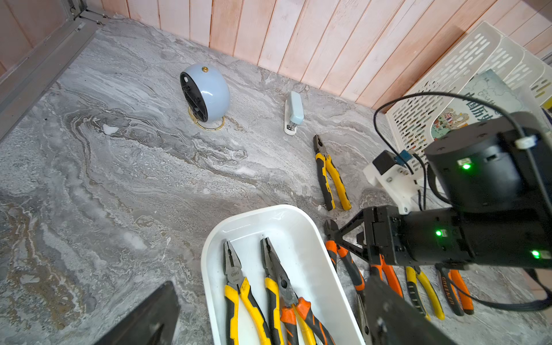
Q1. From the wrist camera view, how far is the pliers at (325, 166) from the fingertips? [m] No need to be exact. Format: JSON
A1. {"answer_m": 0.34}

